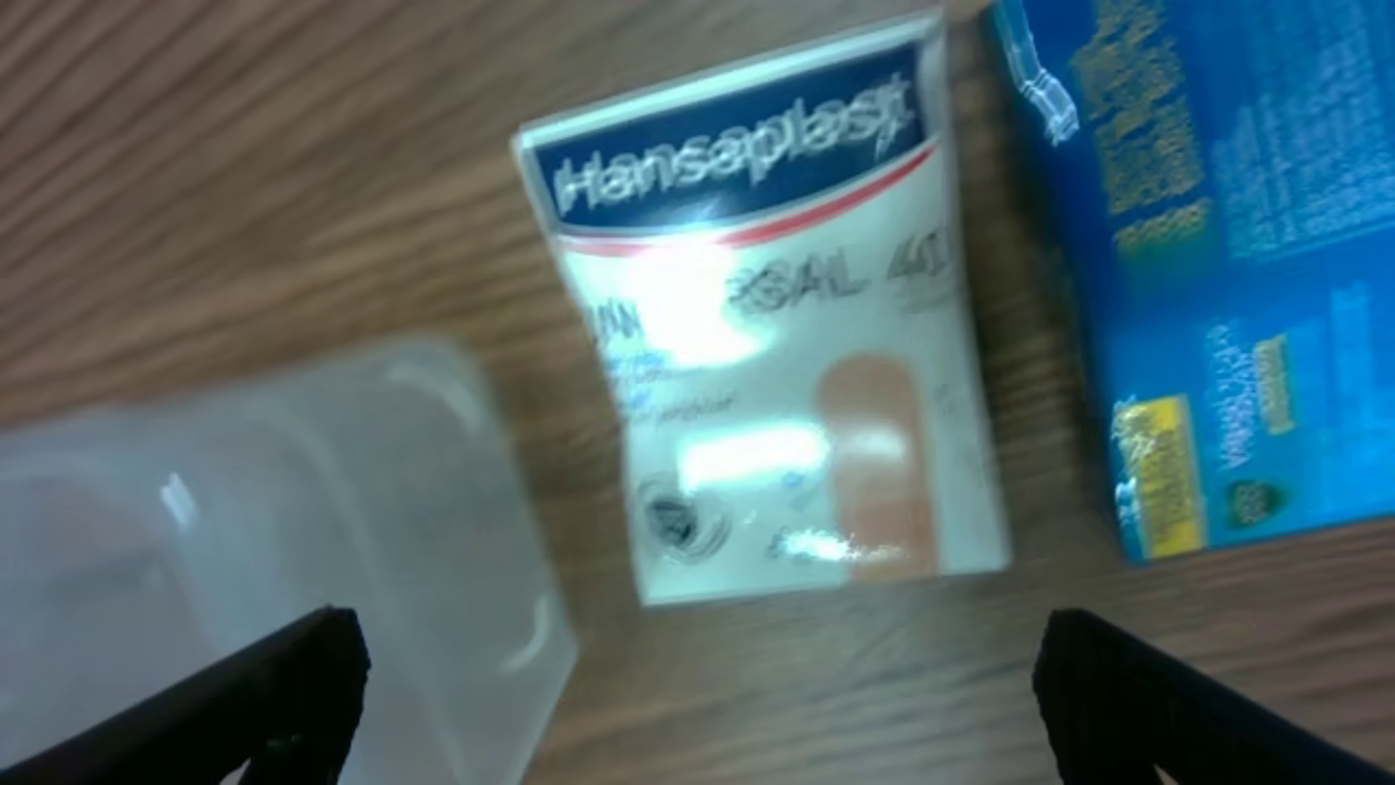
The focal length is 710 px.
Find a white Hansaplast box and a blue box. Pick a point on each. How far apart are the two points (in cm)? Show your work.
White Hansaplast box: pixel (774, 328), depth ≈ 13.1 cm
Blue box: pixel (1191, 240), depth ≈ 12.0 cm
Gap in the image plane ≈ 7.2 cm
Depth gap = 13.1 − 12.0 = 1.1 cm
Straight-line distance = √(gap in the image plane² + depth gap²) = √(7.2² + 1.1²) = 7.3 cm
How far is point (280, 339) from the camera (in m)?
0.20
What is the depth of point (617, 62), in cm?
16.2
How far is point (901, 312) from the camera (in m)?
0.13
